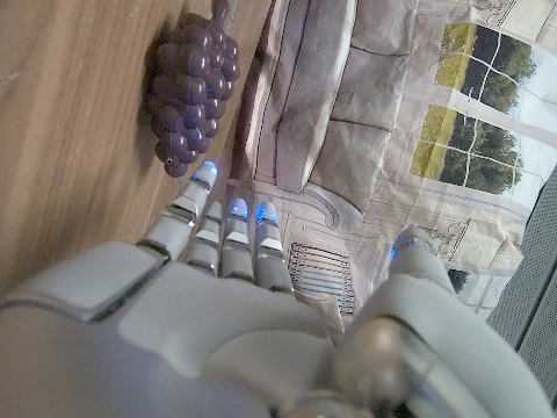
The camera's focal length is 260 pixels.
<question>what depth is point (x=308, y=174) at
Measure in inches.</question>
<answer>Somewhere near 26.1 in.</answer>
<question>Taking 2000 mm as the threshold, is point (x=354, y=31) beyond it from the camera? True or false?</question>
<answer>false</answer>
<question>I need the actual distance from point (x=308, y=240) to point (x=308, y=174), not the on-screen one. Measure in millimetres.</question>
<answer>That's roughly 157 mm.</answer>
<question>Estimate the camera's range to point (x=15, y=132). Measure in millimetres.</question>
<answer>Point (x=15, y=132) sits about 106 mm away.</answer>
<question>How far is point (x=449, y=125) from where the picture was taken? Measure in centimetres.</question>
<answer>Point (x=449, y=125) sits about 61.3 cm away.</answer>
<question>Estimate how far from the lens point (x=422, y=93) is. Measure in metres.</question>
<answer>It's 0.612 m away.</answer>
